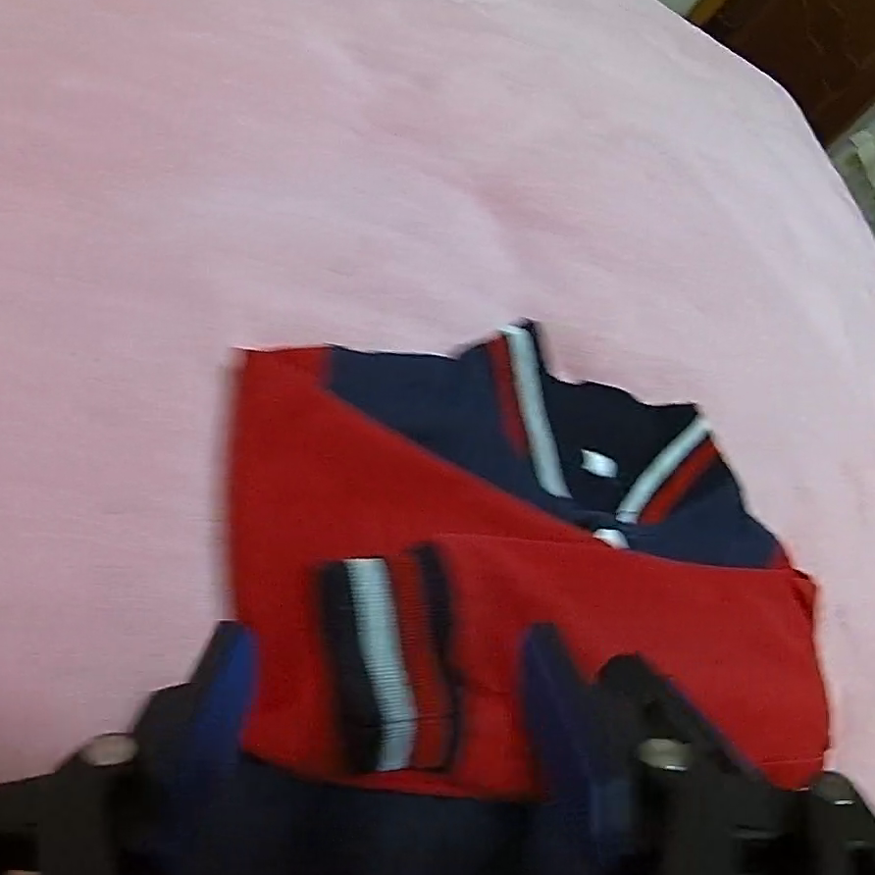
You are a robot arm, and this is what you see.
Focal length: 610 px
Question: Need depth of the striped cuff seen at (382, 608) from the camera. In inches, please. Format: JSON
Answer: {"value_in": 7.3}

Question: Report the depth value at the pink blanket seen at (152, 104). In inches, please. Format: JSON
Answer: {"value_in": 9.9}

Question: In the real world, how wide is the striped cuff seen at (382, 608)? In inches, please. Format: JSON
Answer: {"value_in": 1.4}

